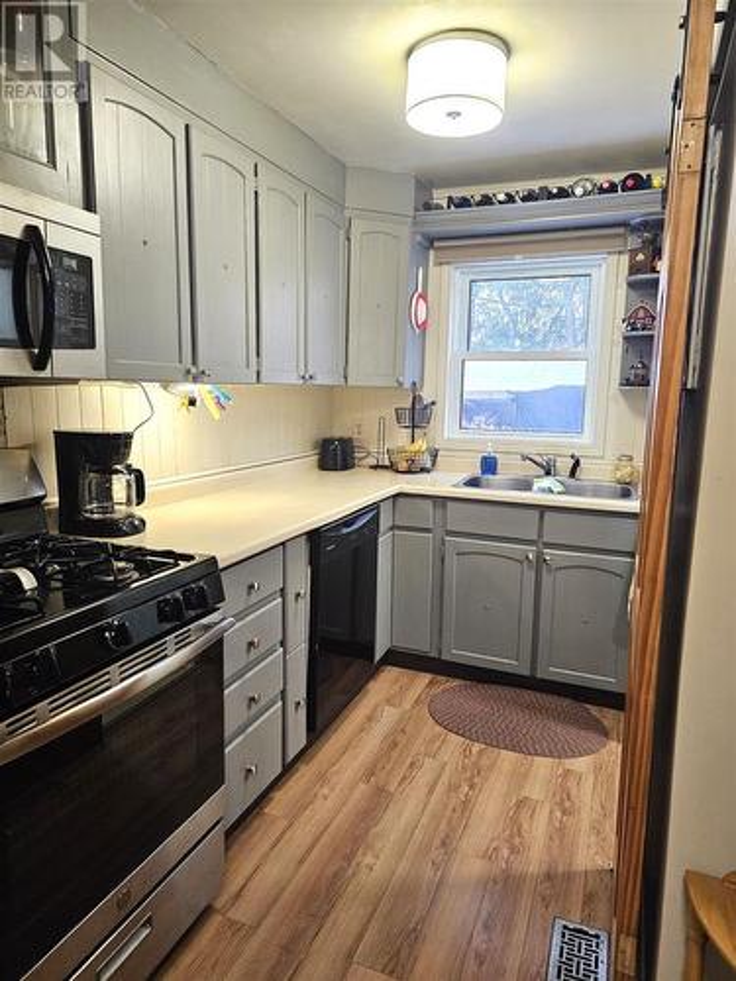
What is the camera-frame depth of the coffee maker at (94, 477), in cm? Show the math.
Edges: (100, 430), (100, 538)
Physical size across the view ≈ 30.9 cm
Size in the image = 538 − 430 = 108 px
Focal length ≈ 620 px
Distance = focal length × physical size / size in the image = 620 × 30.9 / 108 = 177.4 cm
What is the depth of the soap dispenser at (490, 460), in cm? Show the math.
Edges: (490, 443), (490, 476)
Physical size across the view ≈ 17.7 cm
Size in the image = 476 − 443 = 33 px
Distance = focal length × physical size / size in the image = 620 × 17.7 / 33 = 332.5 cm
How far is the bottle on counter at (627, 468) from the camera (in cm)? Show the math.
Edges: (626, 454), (626, 485)
Physical size across the view ≈ 15.3 cm
Size in the image = 485 − 454 = 31 px
Distance = focal length × physical size / size in the image = 620 × 15.3 / 31 = 306.0 cm
